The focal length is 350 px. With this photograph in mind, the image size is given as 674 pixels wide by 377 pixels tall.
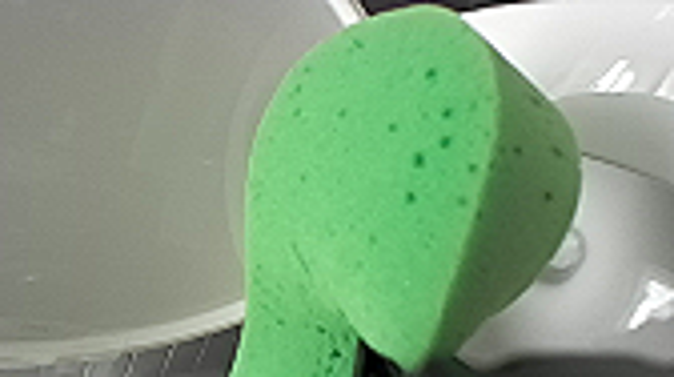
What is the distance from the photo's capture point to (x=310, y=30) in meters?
0.286

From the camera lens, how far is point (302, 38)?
0.286m

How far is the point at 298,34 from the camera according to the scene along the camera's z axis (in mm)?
285

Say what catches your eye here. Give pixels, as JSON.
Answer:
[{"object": "sponge", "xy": [403, 182]}]
